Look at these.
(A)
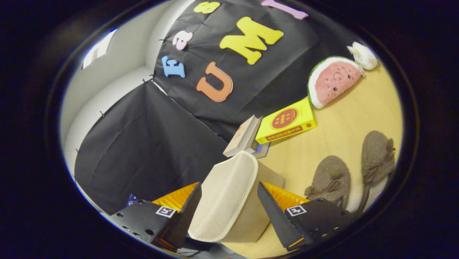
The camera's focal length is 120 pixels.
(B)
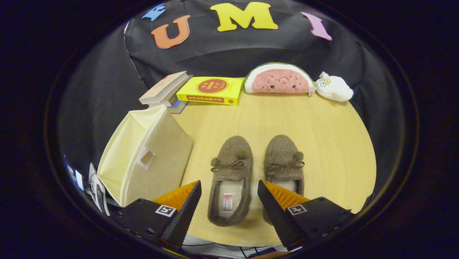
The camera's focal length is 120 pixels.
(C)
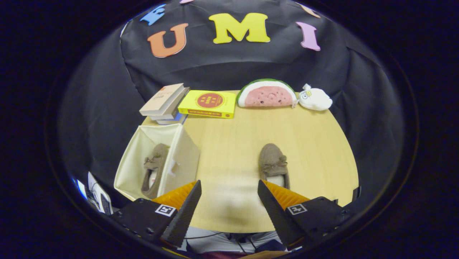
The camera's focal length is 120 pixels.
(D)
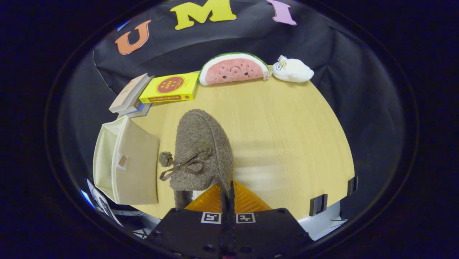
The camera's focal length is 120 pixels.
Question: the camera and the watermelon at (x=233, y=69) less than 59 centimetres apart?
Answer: Yep.

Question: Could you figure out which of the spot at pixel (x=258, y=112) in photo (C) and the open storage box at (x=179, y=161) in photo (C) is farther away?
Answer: spot at pixel (x=258, y=112) in photo (C)

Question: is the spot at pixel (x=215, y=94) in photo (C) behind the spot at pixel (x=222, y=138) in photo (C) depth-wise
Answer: Yep.

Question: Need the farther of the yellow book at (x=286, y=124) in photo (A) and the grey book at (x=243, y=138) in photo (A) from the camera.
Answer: grey book

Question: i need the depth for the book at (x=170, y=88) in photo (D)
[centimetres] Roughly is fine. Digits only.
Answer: 42

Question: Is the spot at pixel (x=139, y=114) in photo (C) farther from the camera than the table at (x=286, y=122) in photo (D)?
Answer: Yep.

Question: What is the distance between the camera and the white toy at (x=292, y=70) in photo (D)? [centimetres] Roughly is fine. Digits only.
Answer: 38

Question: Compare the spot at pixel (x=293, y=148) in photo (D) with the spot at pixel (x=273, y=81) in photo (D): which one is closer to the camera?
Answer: spot at pixel (x=293, y=148) in photo (D)

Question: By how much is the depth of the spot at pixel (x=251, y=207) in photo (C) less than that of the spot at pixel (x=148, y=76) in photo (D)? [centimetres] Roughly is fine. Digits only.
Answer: 33

